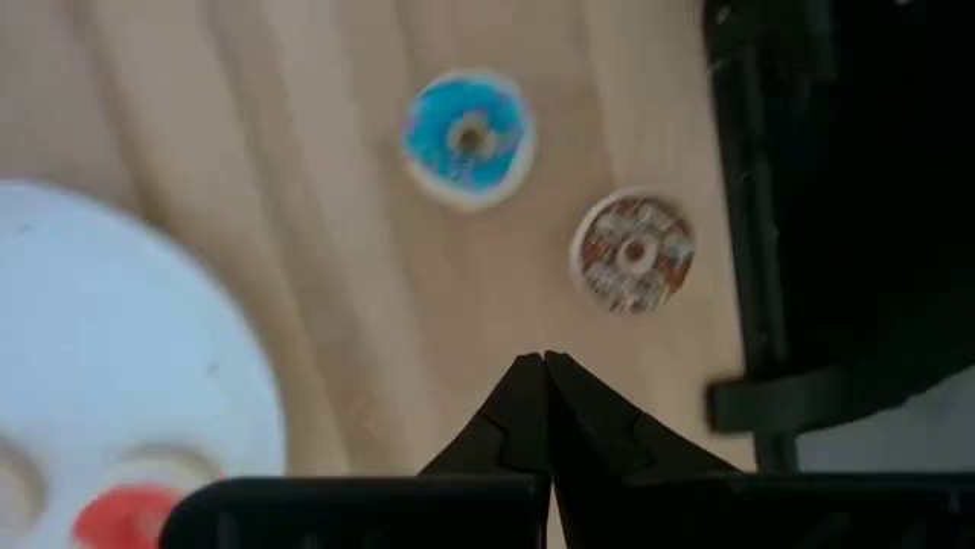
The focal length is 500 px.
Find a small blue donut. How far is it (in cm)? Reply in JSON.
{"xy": [468, 131], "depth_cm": 17.7}
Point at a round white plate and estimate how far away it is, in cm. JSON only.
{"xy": [137, 374], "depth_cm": 20.4}
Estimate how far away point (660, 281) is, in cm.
19.1
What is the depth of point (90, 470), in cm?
21.0
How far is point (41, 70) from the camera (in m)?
0.182
